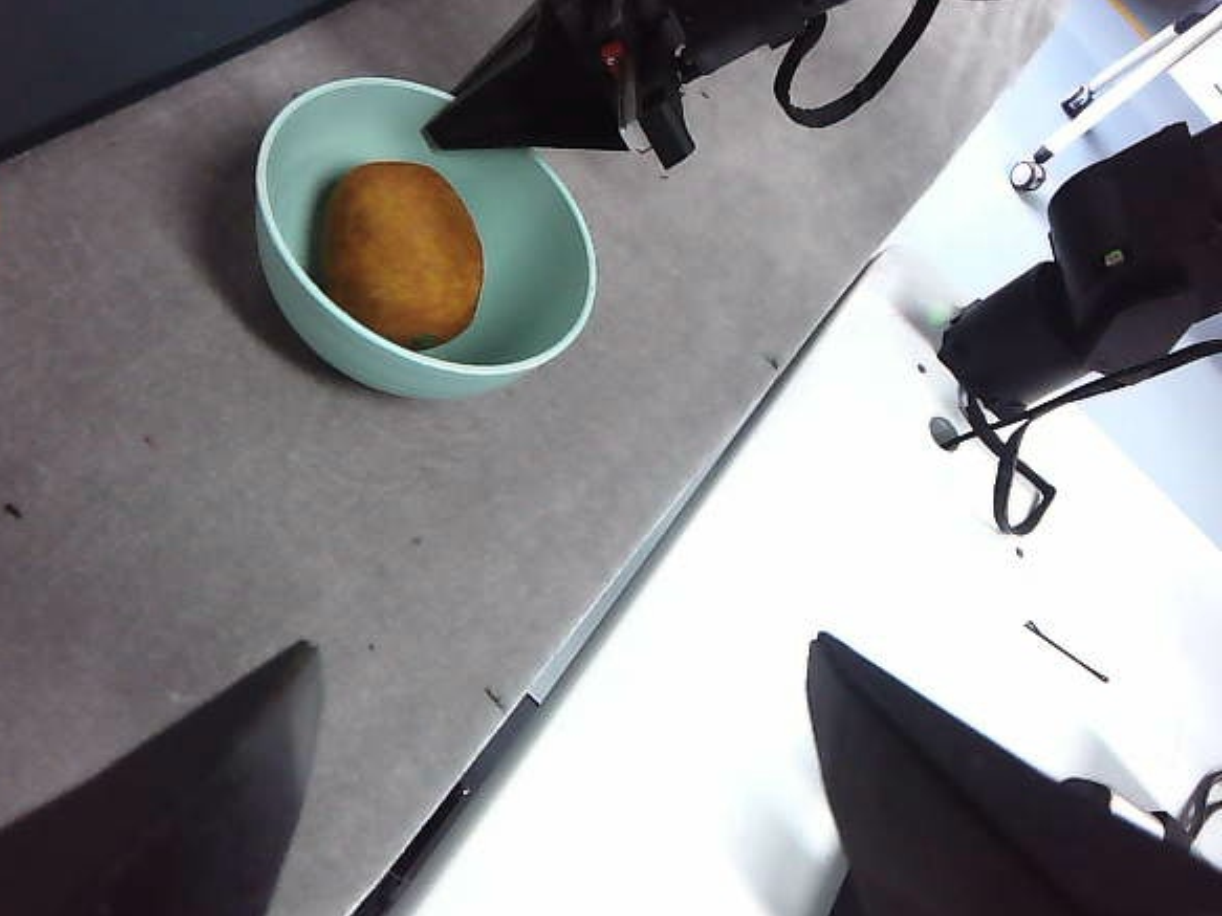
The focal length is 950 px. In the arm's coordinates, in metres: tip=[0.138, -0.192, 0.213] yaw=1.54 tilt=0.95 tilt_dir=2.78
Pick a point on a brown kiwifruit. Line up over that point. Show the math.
Brown kiwifruit: at (399, 250)
Going straight down, the gripper lands at: (294, 845)
Error right in the picture ≈ 0.000 m
Error up in the picture ≈ 0.177 m
Picture right, in the arm's axes = (cos(yaw), sin(yaw)) = (cos(1.54), sin(1.54)) = (0.031, 1.000)
Picture up, in the arm's axes = (-sin(yaw), cos(yaw)) = (-1.000, 0.031)
Move = error right × picture right + error up × picture up = 0.000 × (0.031, 1.000) + 0.177 × (-1.000, 0.031) = (-0.177, 0.005) m
New position = tip + move = (0.138, -0.192) + (-0.177, 0.005) = (-0.039, -0.187) m
Length of the move = √((-0.177)² + 0.005²) = 0.177 m
Lined up before moving (within 0.02 m)? 0.177 ≥ 0.02, so no
